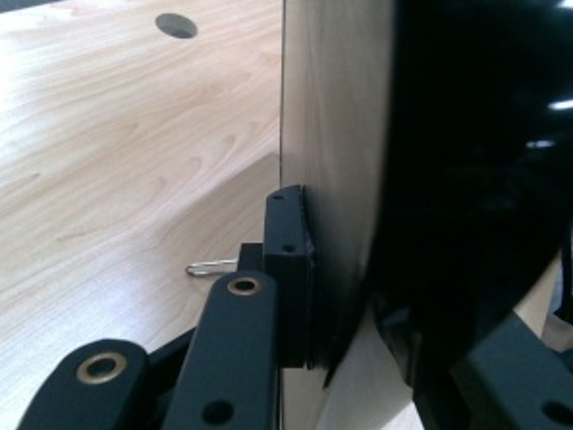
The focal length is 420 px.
How far from point (479,272) is point (259,47)? Measure in cm.
Answer:
Close to 52.2 cm.
Quick check: how far is point (81,157) from point (29,143)? Measure in cm.
Answer:
I'd say 4.0 cm.
What's the depth of point (489,85) in this frame? Measure in cm.
Answer:
About 3.9 cm.
